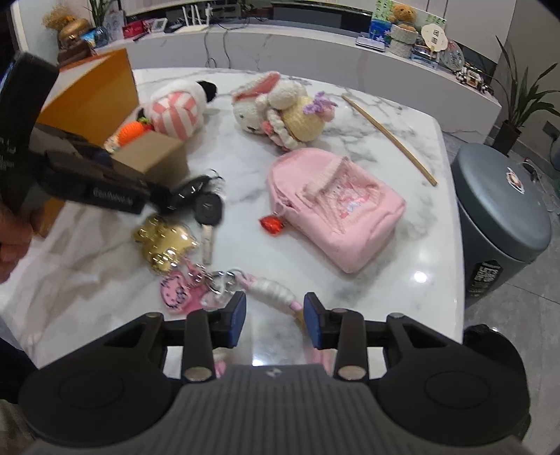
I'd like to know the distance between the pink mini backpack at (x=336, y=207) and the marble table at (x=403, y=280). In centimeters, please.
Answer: around 8.9 centimetres
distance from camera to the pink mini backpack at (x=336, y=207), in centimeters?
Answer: around 20.3 centimetres
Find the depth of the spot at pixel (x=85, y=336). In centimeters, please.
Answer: around 16.9 centimetres
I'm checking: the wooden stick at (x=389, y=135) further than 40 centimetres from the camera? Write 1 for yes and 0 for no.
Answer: 0
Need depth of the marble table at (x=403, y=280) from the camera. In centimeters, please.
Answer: around 20.8 centimetres
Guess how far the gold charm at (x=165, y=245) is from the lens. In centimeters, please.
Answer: around 21.0 centimetres
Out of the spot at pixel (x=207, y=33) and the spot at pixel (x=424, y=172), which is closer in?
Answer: the spot at pixel (x=424, y=172)
